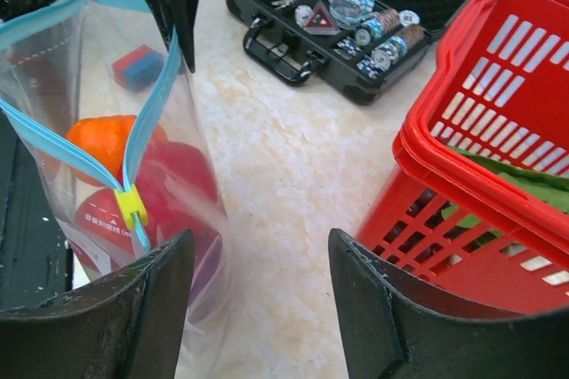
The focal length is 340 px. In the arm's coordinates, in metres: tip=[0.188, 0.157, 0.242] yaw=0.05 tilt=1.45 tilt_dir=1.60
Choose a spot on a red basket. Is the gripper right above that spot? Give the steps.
Red basket: pixel (510, 102)
Spot straight below the gripper: (219, 338)
Error right in the picture: about 0.323 m
Error up in the picture: about 0.254 m
Picture right, in the arm's axes = (cos(yaw), sin(yaw)) = (cos(0.05), sin(0.05)) = (0.999, 0.050)
Picture up, in the arm's axes = (-sin(yaw), cos(yaw)) = (-0.050, 0.999)
Move = error right * picture right + error up * picture up = 0.323 * (0.999, 0.050) + 0.254 * (-0.050, 0.999) = (0.310, 0.270) m
Target = tip + move = (0.188, 0.157) + (0.310, 0.270) = (0.498, 0.427) m
Distance to move = sqrt(0.310^2 + 0.270^2) = 0.411 m
Lined up (within 0.02 m)? 0.411 >= 0.02, so no
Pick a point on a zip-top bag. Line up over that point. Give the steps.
Zip-top bag: pixel (84, 79)
Spot straight below the gripper: (219, 338)
Error right in the picture: about -0.128 m
Error up in the picture: about 0.149 m
Picture right, in the arm's axes = (cos(yaw), sin(yaw)) = (cos(0.05), sin(0.05)) = (0.999, 0.050)
Picture up, in the arm's axes = (-sin(yaw), cos(yaw)) = (-0.050, 0.999)
Move = error right * picture right + error up * picture up = -0.128 * (0.999, 0.050) + 0.149 * (-0.050, 0.999) = (-0.135, 0.142) m
Target = tip + move = (0.188, 0.157) + (-0.135, 0.142) = (0.053, 0.299) m
Distance to move = sqrt((-0.135)^2 + 0.142^2) = 0.196 m
Lined up before the move (within 0.02 m)? 0.196 >= 0.02, so no
